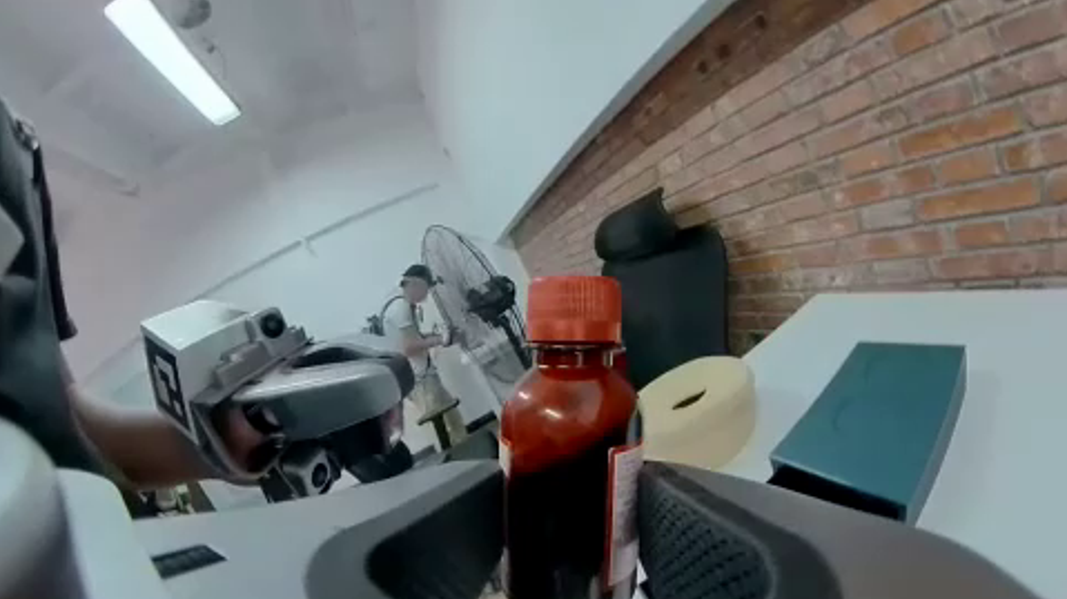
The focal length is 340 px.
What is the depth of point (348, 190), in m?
2.632
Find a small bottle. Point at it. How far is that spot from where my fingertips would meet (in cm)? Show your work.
Where the fingertips would meet: at (548, 464), depth: about 10.7 cm
Small bottle: at (569, 457), depth: about 8.6 cm
Forward = object depth - fingertip depth = 8.6 - 10.7 = -2.1 cm
Right of the fingertips: about 0.7 cm
Down from the fingertips: about -1.3 cm
Total distance = sqrt(forward^2 + right^2 + down^2) = sqrt((-2.1)^2 + 0.7^2 + (-1.3)^2) = 2.6 cm
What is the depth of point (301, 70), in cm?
186.6
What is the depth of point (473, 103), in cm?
184.0
